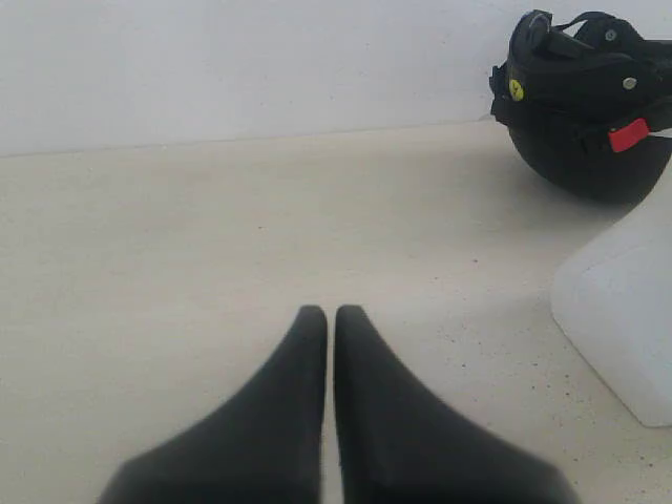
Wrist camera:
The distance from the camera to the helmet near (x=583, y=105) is 0.415 m.
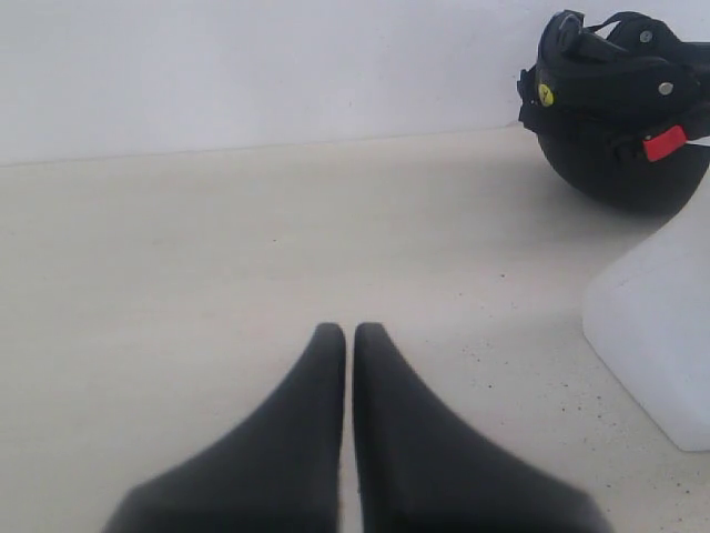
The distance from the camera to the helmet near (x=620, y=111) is 0.408 m.
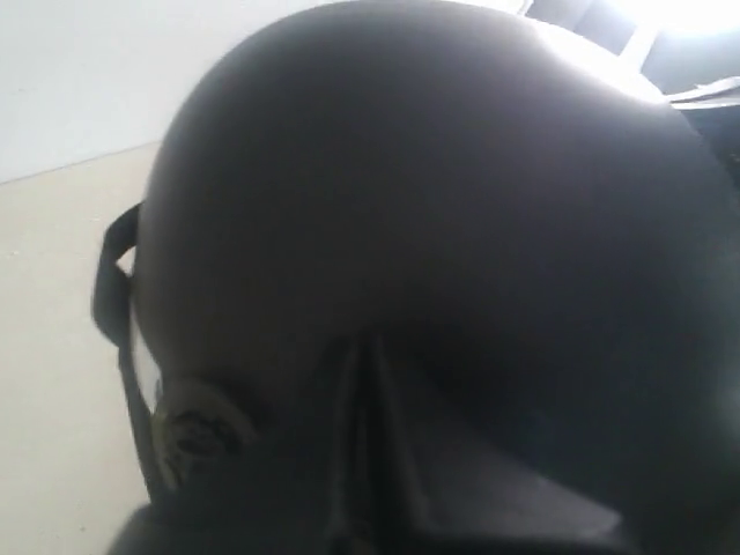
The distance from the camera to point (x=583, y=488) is 0.110 m.
